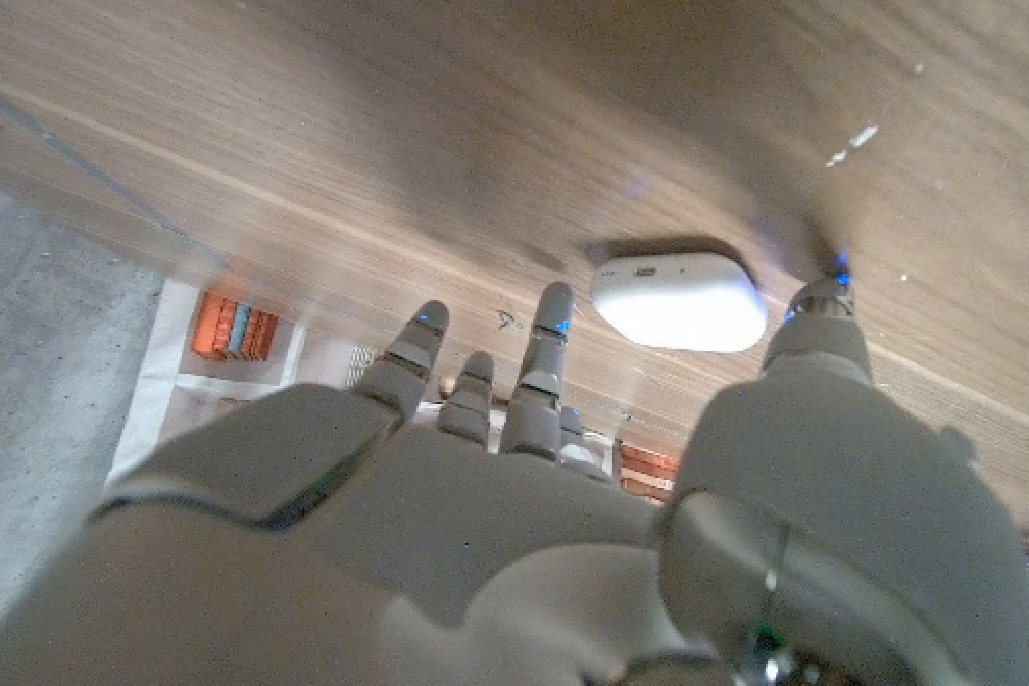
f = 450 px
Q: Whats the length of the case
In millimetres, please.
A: Roughly 58 millimeters.
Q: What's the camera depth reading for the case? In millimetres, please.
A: Roughly 149 millimeters.
